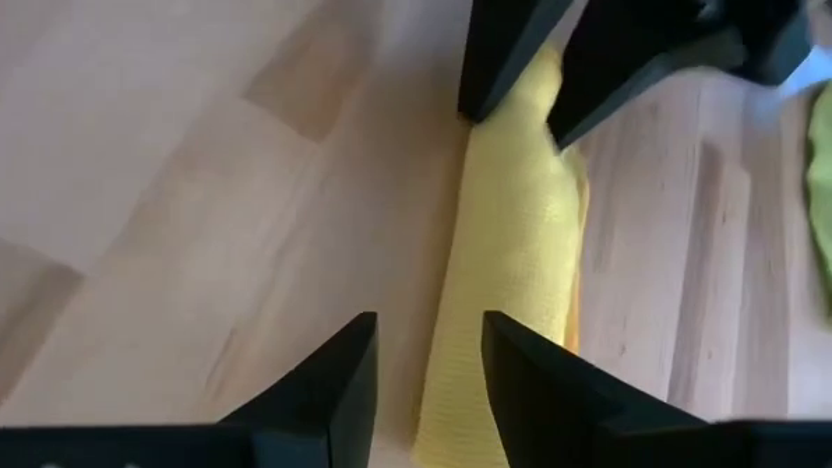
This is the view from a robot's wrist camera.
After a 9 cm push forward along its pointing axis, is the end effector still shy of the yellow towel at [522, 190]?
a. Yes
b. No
b.
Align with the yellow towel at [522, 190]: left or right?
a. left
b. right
b.
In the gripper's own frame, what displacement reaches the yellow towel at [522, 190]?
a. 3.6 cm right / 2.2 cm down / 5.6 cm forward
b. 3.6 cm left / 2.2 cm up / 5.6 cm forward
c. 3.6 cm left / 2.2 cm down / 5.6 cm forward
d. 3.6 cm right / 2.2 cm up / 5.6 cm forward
d.
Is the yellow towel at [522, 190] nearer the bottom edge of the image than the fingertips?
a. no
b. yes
a.
